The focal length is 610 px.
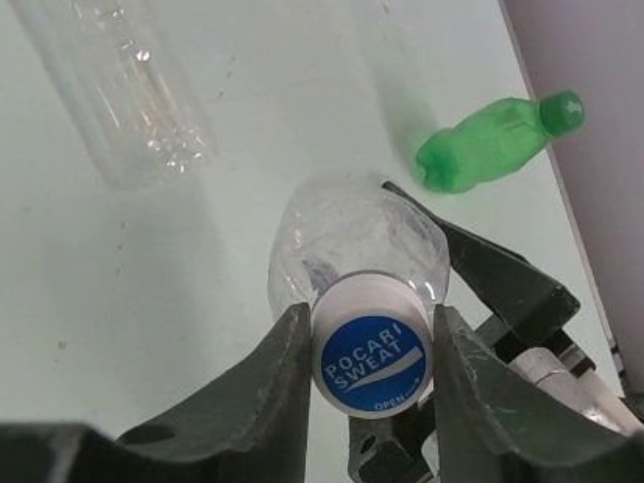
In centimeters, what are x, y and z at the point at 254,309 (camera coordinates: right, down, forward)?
(-4.9, 5.0, 45.7)

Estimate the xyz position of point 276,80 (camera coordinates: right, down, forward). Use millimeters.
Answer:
(-36, -132, 507)

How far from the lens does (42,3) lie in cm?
42.6

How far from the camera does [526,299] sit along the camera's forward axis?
195 mm

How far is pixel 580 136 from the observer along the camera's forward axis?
2.321ft

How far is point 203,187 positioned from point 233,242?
45 millimetres

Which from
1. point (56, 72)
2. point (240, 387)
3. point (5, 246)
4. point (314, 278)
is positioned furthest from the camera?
point (56, 72)

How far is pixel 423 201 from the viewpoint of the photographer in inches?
21.94

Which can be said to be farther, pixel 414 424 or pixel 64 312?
pixel 64 312

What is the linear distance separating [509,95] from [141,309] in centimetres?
45.1

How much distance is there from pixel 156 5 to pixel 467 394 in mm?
447

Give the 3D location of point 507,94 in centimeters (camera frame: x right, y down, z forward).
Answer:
(20.3, -16.2, 65.3)

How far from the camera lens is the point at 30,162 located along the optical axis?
0.403m

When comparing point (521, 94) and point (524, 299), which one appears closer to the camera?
point (524, 299)

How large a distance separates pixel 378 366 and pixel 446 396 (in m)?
0.023

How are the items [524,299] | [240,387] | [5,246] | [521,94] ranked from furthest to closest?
[521,94], [5,246], [524,299], [240,387]

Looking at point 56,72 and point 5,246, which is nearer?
point 5,246

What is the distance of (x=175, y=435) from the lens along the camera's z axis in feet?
0.252

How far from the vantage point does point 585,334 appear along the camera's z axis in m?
0.645

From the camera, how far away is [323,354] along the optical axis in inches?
5.55

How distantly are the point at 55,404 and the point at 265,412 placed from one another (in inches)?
13.33

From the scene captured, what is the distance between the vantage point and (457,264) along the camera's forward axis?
0.236 meters

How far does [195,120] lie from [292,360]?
14.90 inches
